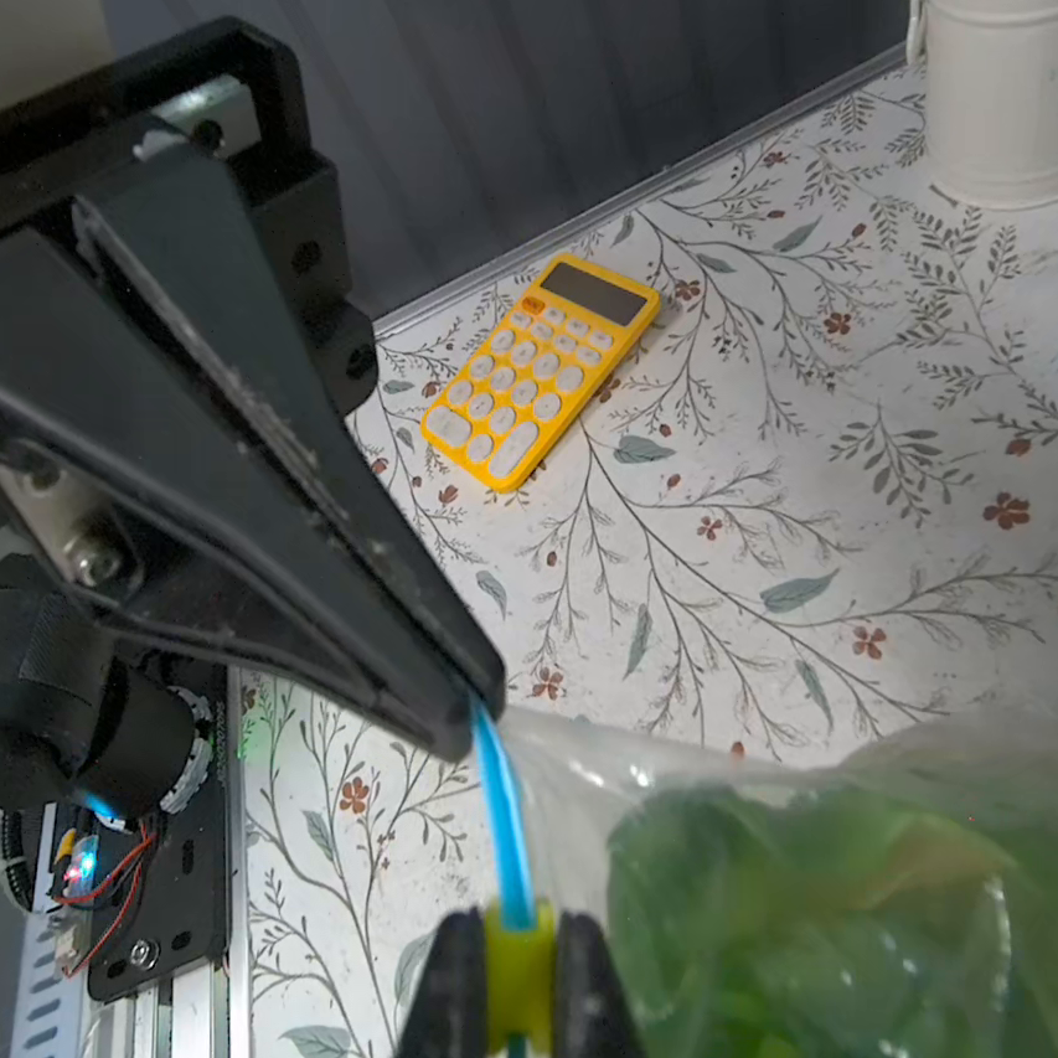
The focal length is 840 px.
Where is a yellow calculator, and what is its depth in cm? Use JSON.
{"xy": [506, 407], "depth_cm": 47.1}
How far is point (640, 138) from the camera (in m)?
0.60
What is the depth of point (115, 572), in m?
0.12
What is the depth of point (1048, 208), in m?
0.42
